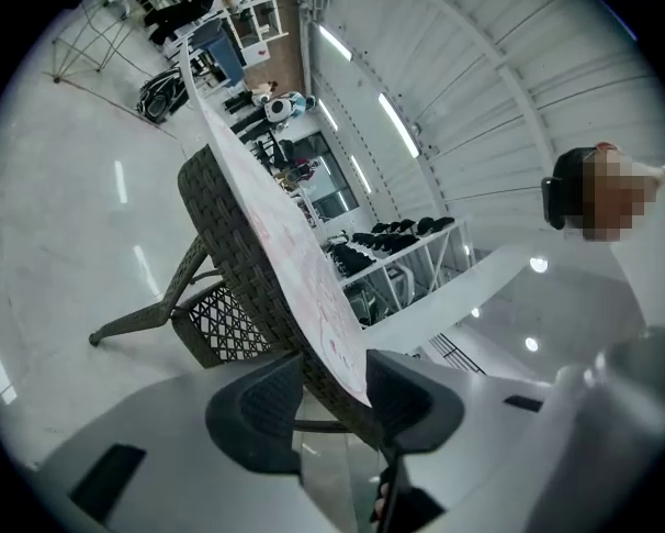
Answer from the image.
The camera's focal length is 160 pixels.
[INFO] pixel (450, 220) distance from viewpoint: 4.2 feet.
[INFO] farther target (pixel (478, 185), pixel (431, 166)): Pixel (431, 166).
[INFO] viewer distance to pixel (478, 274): 4.0 feet.
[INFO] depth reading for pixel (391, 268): 5.2 feet.
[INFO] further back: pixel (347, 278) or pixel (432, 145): Pixel (432, 145).
